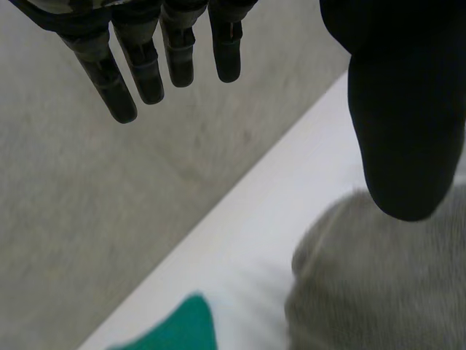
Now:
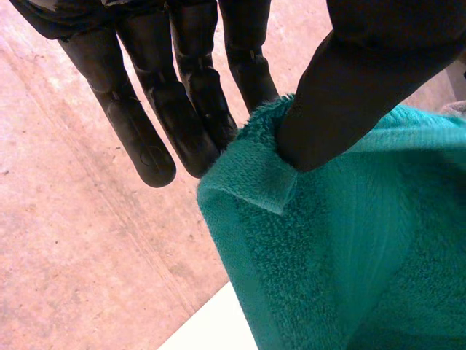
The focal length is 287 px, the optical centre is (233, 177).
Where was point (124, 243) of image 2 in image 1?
[130, 151]
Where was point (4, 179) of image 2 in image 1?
out of view
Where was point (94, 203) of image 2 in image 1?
[92, 111]
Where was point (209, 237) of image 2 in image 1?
[214, 142]
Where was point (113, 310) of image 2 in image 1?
[129, 214]
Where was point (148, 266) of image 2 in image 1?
[157, 172]
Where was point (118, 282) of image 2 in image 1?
[130, 189]
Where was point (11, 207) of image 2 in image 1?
[5, 118]
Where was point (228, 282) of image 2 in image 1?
[236, 184]
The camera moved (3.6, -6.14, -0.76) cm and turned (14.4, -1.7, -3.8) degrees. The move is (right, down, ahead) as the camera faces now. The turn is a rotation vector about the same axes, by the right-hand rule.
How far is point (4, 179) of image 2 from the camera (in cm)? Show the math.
Same point in image 1: out of view, so can't triangulate
Depth by eye ≈ 56.8 cm
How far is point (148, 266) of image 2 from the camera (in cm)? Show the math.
Same point in image 1: (157, 172)
Lens distortion: small
With the camera's turn undone = (157, 172) rotated by (-14.4, 1.7, 3.8) degrees = (162, 240)
Parallax in y = 240 - 266 = -26 px
Pixels from centre = 240 - 177 = 63 px
Depth = (focal length * move down - pixels from centre * move ahead) / parallax = (287 * (-6.14) - 63 * (-0.76)) / (-26) = (-1762.18 - (-47.88)) / (-26) = -1714.3 / (-26) = 65.9 cm
